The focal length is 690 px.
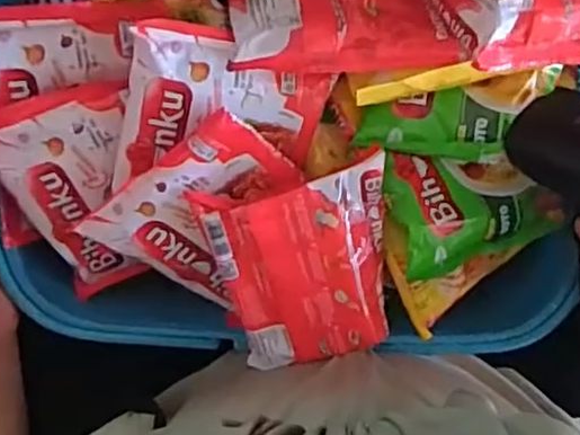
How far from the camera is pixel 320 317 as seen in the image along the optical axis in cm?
40.9

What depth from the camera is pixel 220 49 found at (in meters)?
0.36

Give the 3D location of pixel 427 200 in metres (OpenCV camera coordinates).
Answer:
(0.080, -0.010, 0.403)

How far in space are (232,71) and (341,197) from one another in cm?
8.9

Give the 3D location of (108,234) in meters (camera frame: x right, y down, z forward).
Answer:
(-0.103, 0.010, 0.394)

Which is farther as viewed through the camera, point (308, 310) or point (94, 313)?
point (94, 313)

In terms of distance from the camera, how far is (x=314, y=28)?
0.36 metres

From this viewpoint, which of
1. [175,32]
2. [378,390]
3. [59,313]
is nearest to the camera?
[175,32]

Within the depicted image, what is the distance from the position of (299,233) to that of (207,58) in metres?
0.10

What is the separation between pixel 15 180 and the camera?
0.39 metres

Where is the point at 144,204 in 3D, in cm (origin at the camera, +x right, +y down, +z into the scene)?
(-8.0, -0.7, 38.3)

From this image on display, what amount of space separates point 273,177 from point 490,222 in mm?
134

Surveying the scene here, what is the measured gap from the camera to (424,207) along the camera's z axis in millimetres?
399

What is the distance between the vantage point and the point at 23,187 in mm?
391

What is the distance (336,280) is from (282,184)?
0.06 meters

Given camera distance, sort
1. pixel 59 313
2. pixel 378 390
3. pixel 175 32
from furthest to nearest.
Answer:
1. pixel 59 313
2. pixel 378 390
3. pixel 175 32

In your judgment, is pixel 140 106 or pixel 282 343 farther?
pixel 282 343

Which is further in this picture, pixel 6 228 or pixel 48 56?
pixel 6 228

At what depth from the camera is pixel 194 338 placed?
1.509 ft

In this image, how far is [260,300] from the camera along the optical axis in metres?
0.41

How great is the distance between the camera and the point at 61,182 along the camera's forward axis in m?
0.39

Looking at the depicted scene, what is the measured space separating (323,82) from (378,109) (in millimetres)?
39

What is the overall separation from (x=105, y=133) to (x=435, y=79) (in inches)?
7.13
